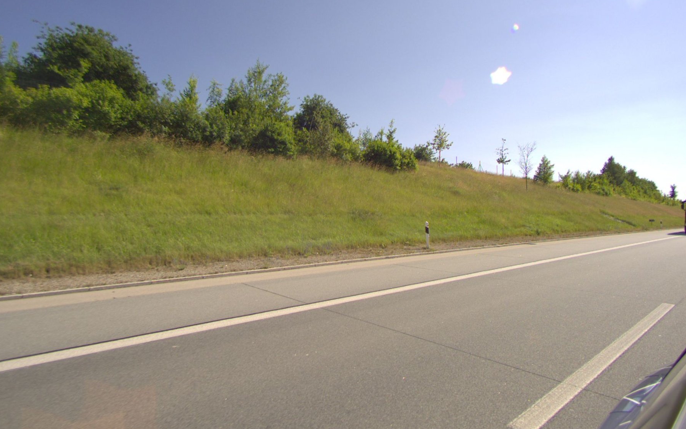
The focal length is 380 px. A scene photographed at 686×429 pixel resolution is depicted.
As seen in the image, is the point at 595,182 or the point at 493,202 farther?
the point at 595,182

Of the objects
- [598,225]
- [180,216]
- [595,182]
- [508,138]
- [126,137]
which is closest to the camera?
[180,216]

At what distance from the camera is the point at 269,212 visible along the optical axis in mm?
14746

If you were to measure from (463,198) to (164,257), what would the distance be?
68.3 ft

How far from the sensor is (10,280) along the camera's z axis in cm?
750

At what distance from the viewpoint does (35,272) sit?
7889 millimetres

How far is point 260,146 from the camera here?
21.4m

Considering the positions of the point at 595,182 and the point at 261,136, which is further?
the point at 595,182

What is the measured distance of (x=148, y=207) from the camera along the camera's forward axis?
1206 cm

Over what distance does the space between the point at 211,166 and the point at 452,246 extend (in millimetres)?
11349

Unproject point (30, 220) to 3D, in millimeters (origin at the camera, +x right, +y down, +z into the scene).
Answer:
(-8025, 134, 9476)

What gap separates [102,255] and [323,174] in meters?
14.1

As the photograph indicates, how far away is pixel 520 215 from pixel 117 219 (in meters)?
23.9

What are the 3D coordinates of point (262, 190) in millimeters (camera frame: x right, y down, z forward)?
(-3522, -1018, 16508)

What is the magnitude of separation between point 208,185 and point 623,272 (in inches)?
543

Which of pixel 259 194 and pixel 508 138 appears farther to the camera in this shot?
pixel 508 138

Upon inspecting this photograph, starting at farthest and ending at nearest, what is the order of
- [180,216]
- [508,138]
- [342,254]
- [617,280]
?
[508,138]
[342,254]
[180,216]
[617,280]

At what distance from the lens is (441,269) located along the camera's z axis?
1020cm

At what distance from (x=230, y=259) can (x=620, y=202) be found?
65763mm

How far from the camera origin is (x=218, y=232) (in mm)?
12001

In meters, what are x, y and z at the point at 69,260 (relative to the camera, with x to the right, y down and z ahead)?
(-6.21, 1.00, 8.43)

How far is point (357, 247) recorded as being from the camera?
14.4 metres

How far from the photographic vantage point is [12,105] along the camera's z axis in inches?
563
